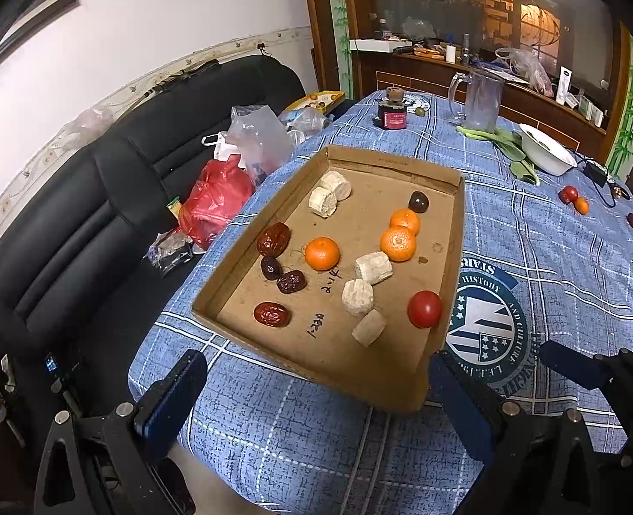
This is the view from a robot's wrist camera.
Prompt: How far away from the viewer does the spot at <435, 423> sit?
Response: Maybe 6.3 in.

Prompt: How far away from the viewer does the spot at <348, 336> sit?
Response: Maybe 8.5 in.

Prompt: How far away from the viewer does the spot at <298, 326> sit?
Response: Maybe 8.9 in.

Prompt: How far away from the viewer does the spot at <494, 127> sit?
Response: Maybe 16.8 in.

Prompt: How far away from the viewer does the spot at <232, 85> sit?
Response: Maybe 36.8 in.

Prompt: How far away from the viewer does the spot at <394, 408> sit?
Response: Maybe 5.7 in.

